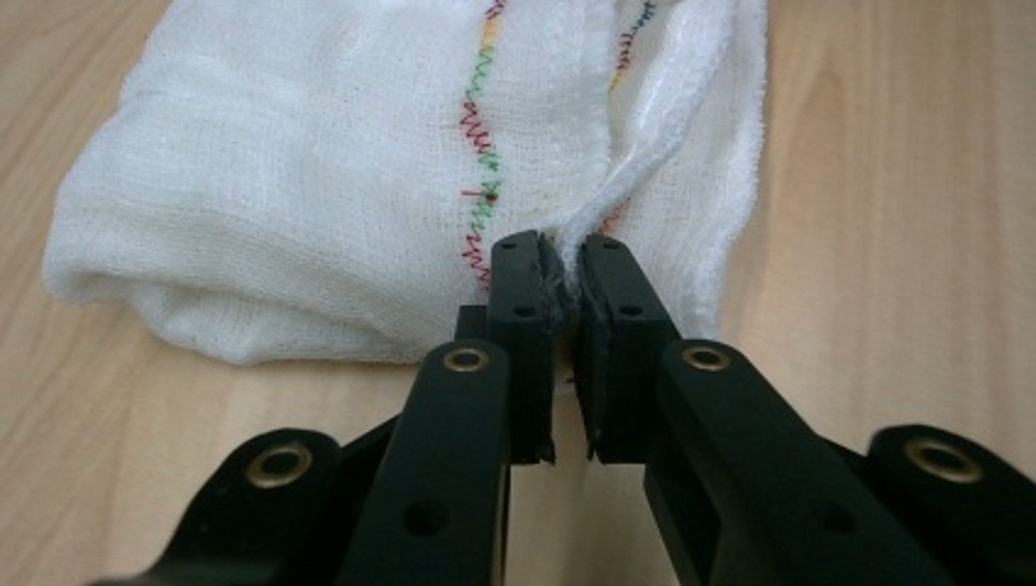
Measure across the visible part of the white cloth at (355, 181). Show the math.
Physical span ≈ 13.8 cm
Endpoints: (64, 181), (753, 181)
Span in the image = 753 - 64 = 689 px
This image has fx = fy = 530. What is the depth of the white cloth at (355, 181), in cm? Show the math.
Distance = focal length × physical span / span in the image = 530 × 13.8 / 689 = 10.6 cm
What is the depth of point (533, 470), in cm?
10.4
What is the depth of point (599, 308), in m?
0.083
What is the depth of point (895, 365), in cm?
10.8
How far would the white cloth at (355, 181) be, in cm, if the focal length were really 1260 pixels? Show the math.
Distance = focal length × physical span / span in the image = 1260 × 13.8 / 689 = 25.2 cm
